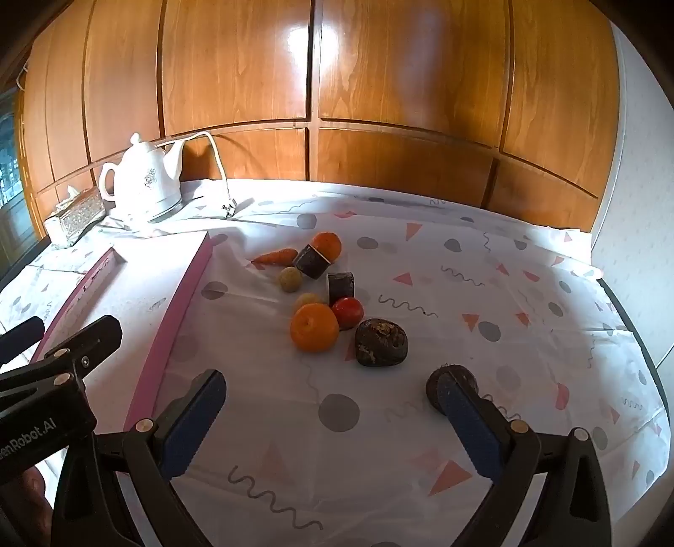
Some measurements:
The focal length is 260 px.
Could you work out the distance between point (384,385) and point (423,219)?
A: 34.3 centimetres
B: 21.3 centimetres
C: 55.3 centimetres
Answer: A
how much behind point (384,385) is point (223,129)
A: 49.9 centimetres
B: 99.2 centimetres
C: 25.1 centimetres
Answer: C
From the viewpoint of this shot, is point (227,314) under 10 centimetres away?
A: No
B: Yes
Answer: A
